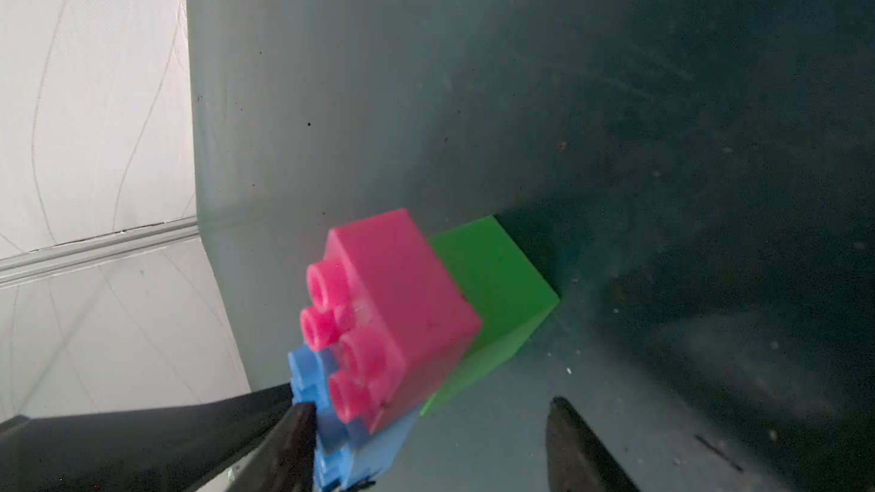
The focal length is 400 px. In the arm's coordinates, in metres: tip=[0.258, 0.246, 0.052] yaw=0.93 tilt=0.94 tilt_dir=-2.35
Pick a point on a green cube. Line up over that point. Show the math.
Green cube: at (497, 291)
Spot straight below the gripper: (548, 344)
Error right in the picture ≈ -0.008 m
Error up in the picture ≈ 0.019 m
Picture right, in the arm's axes = (cos(yaw), sin(yaw)) = (cos(0.93), sin(0.93)) = (0.598, 0.802)
Picture up, in the arm's axes = (-sin(yaw), cos(yaw)) = (-0.802, 0.598)
Move = error right · picture right + error up · picture up = -0.008 · (0.598, 0.802) + 0.019 · (-0.802, 0.598) = (-0.020, 0.005) m
Goal = tip + move = (0.258, 0.246) + (-0.020, 0.005) = (0.238, 0.251) m
Distance to move = √((-0.020)² + 0.005²) = 0.021 m
Already lined up (within 0.02 m)? 0.021 ≥ 0.02, so no
